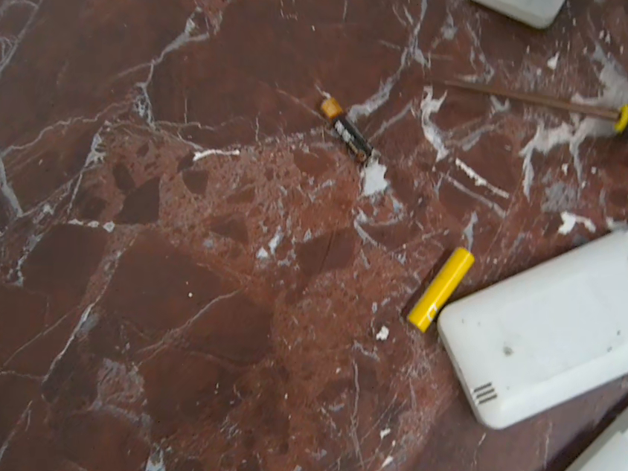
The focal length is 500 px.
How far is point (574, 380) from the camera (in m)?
0.21
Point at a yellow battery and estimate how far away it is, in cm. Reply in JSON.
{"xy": [427, 308], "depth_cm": 23.8}
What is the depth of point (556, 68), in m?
0.28
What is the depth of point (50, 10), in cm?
33.4
